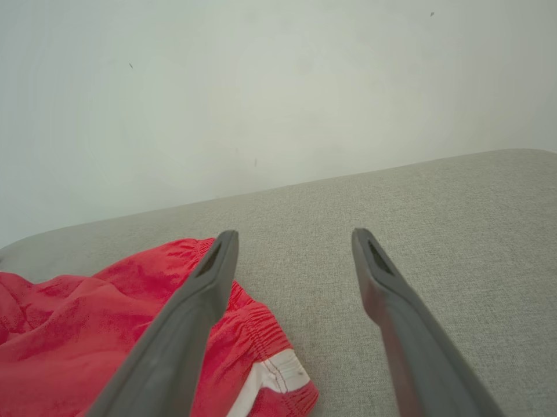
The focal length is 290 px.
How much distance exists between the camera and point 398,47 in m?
0.51

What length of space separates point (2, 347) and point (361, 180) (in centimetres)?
42.1

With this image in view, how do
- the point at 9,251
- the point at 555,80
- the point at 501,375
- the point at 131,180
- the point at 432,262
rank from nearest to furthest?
the point at 501,375
the point at 432,262
the point at 555,80
the point at 9,251
the point at 131,180

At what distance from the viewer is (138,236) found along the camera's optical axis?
0.43 metres

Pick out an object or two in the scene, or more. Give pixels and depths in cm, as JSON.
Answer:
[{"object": "garment", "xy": [78, 324], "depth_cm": 24.1}]

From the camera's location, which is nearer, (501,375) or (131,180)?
(501,375)

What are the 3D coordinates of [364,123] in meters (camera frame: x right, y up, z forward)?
(0.174, 0.173, 0.572)

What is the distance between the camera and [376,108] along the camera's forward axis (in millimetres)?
555

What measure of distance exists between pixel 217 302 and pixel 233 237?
0.087ft

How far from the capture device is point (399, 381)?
0.06 metres

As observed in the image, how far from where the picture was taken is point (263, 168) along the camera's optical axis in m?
0.65

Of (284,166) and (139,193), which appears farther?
(139,193)

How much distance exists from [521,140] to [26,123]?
1083mm

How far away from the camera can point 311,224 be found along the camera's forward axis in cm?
33.0

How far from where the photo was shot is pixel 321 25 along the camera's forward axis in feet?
1.69

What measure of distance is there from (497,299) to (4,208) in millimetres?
1137

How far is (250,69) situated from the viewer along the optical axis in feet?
1.87

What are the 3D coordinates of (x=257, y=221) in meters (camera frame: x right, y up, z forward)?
(-0.026, -0.017, 0.369)
